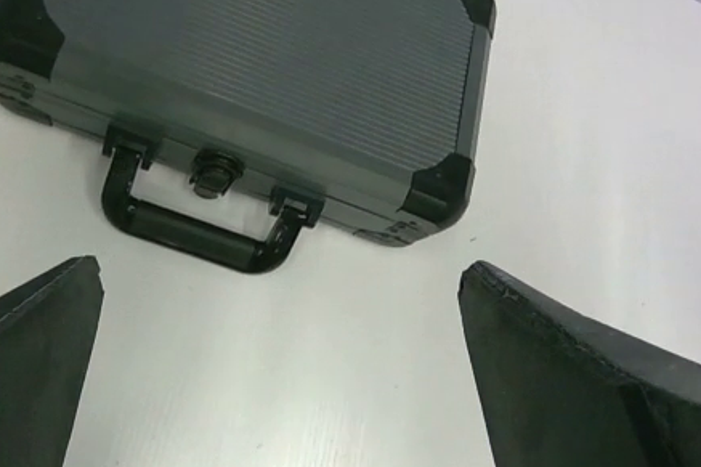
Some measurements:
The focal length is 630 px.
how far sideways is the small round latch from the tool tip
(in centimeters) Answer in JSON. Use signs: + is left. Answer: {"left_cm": 4.0}
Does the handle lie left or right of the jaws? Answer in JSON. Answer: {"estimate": "left"}
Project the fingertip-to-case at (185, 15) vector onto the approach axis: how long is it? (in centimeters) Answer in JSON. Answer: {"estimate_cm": 26.5}
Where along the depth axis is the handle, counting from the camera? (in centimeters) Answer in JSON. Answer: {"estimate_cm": 43.4}
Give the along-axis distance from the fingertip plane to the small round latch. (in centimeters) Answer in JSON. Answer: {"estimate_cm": 20.2}
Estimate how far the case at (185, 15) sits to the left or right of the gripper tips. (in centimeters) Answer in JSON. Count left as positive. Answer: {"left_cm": 6.0}
